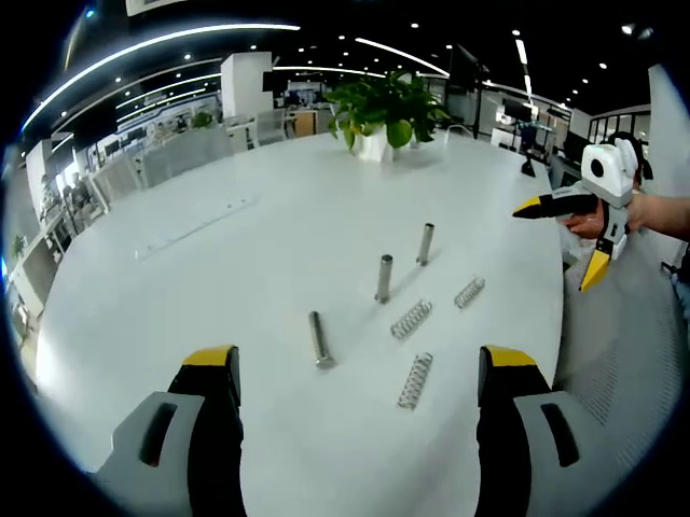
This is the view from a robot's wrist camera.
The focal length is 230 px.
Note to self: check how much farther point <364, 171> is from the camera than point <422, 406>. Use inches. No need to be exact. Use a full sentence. Measured from the camera, point <364, 171> sits behind point <422, 406> by 17 inches.
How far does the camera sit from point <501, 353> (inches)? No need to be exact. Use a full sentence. Looking through the camera, point <501, 353> is about 3 inches away.
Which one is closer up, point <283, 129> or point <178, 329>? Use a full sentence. Depth-wise, of point <283, 129> and point <178, 329>, the nearer is point <178, 329>.
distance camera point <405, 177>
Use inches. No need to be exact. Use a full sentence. The picture puts point <405, 177> at a depth of 22 inches.
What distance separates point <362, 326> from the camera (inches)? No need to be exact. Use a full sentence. Looking through the camera, point <362, 326> is about 9 inches away.
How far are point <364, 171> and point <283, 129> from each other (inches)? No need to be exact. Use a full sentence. In the real scene, point <364, 171> and point <283, 129> are separated by 109 inches, point to point.
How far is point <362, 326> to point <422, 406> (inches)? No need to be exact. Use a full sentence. The actual distance between point <362, 326> and point <422, 406> is close to 4 inches.
